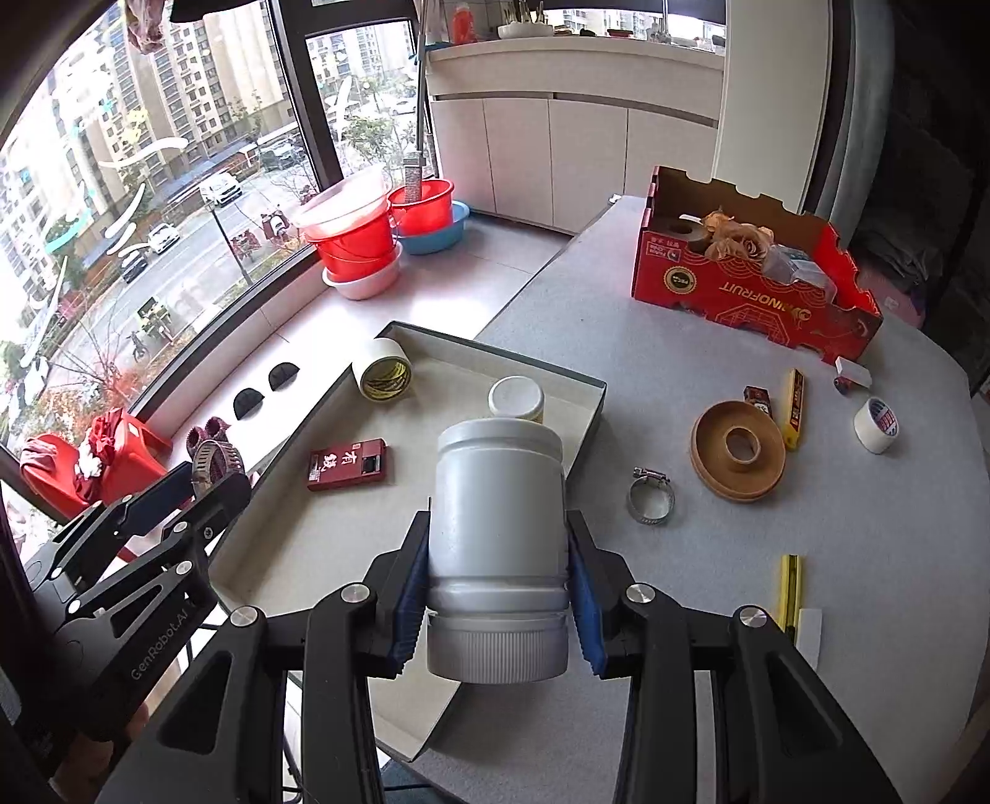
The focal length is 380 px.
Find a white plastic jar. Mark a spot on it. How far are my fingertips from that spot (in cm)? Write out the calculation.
Where the fingertips would meet: pixel (502, 528), depth ≈ 12.9 cm
White plastic jar: pixel (496, 598), depth ≈ 8.4 cm
Ahead = object depth − fingertip depth = 8.4 − 12.9 = -4.5 cm
Right of the fingertips ≈ -0.2 cm
Down from the fingertips ≈ 0.5 cm
Distance = √(ahead² + right² + down²) = √((-4.5)² + (-0.2)² + 0.5²) = 4.5 cm
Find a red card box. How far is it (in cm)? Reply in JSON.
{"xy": [352, 462], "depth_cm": 28.0}
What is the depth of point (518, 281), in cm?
129.6
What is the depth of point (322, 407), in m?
0.296
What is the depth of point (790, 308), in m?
0.294
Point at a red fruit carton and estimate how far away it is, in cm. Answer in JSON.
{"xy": [730, 291], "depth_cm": 31.8}
